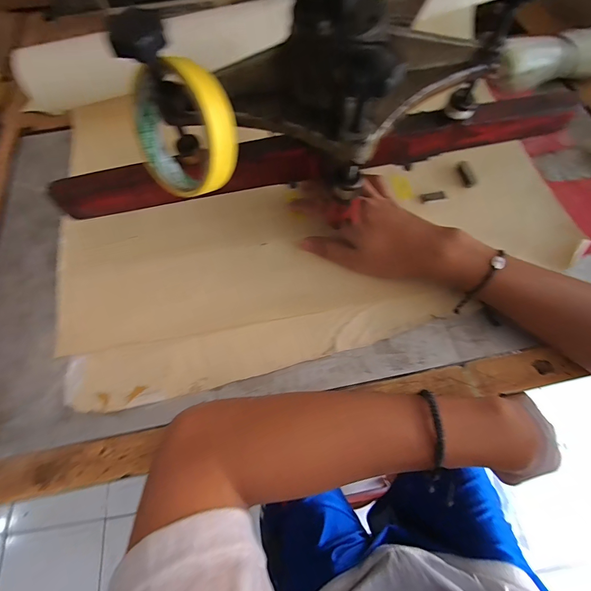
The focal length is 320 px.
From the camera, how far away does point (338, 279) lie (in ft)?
1.059

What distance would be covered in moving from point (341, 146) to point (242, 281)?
17.9cm

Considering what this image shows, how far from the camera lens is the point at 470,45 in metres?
0.219

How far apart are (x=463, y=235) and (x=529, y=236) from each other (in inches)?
4.83

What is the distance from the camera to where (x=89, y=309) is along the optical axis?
1.079ft

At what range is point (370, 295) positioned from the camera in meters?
0.314

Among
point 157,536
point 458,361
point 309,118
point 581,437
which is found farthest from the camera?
point 581,437

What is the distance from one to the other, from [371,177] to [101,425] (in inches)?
13.91

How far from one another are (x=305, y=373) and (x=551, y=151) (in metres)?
0.415

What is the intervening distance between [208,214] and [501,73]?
43.7 centimetres

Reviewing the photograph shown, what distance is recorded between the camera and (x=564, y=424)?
102.4 centimetres

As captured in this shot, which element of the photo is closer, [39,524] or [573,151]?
[573,151]

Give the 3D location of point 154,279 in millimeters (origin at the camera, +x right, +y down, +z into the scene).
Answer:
(-150, -17, 344)

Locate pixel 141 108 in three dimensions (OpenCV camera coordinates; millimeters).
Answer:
(-118, -144, 245)

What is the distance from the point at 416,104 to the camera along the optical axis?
8.96 inches

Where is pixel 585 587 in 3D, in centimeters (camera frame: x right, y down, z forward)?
(94.7, 94.9, 103.7)

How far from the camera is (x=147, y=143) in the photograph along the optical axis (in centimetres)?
25.6

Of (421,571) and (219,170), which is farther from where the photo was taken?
(421,571)

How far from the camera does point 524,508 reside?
1.148m

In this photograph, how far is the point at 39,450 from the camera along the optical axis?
276mm

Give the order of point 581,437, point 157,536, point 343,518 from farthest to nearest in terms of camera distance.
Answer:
point 581,437, point 343,518, point 157,536

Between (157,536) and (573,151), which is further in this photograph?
(573,151)

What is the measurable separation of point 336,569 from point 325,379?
1.024ft
